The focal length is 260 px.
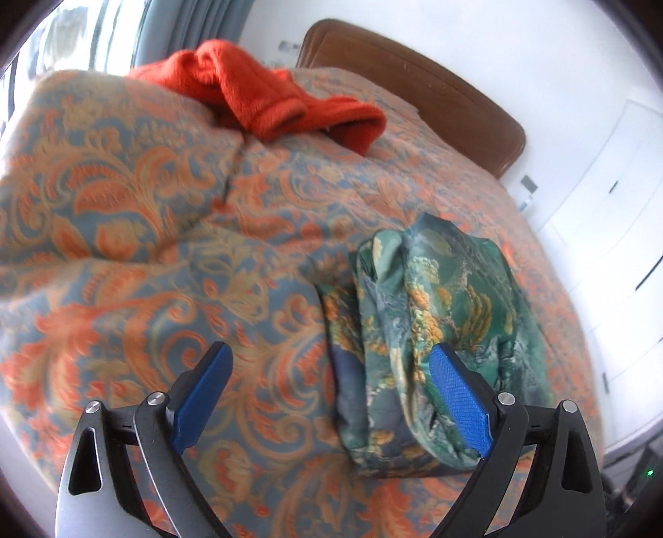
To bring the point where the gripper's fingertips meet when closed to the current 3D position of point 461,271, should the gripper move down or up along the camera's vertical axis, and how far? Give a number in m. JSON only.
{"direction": "up", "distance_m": 0.039}

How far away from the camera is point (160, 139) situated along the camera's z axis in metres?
0.24

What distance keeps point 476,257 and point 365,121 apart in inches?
19.79

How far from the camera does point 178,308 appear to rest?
0.581 ft

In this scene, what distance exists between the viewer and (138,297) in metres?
0.16

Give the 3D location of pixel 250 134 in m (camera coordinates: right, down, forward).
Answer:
(-0.155, -0.284, 0.440)

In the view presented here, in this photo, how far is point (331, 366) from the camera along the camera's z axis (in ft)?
0.76

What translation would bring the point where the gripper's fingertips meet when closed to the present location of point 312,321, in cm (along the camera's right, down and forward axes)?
(-1.5, 1.0, 11.9)

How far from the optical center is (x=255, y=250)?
26.6cm

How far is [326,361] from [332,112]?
0.54 m

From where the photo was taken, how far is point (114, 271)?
6.14 inches

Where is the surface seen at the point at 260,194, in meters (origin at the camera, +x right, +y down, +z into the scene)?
(-0.095, -0.113, 0.335)

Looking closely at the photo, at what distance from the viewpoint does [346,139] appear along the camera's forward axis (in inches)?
22.67

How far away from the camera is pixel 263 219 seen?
30.8cm

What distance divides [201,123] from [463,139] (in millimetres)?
1795

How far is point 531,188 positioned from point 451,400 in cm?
248.4

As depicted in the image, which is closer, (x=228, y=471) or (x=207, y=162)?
(x=228, y=471)

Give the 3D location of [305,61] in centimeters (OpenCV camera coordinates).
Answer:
(-16.1, -150.7, 131.7)

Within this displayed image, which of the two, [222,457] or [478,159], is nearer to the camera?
[222,457]

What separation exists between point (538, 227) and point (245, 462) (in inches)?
110.26

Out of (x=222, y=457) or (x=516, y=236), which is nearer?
(x=222, y=457)

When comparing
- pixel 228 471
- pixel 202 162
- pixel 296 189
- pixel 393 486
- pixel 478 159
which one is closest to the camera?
pixel 228 471

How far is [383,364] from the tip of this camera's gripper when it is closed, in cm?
10.5

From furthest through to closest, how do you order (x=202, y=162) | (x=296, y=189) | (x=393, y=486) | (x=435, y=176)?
(x=435, y=176)
(x=296, y=189)
(x=202, y=162)
(x=393, y=486)

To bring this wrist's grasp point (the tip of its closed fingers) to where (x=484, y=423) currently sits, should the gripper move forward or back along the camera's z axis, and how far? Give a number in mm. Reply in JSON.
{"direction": "back", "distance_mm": 72}

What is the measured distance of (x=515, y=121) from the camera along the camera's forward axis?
125.9 centimetres

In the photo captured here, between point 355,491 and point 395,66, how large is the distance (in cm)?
197.4
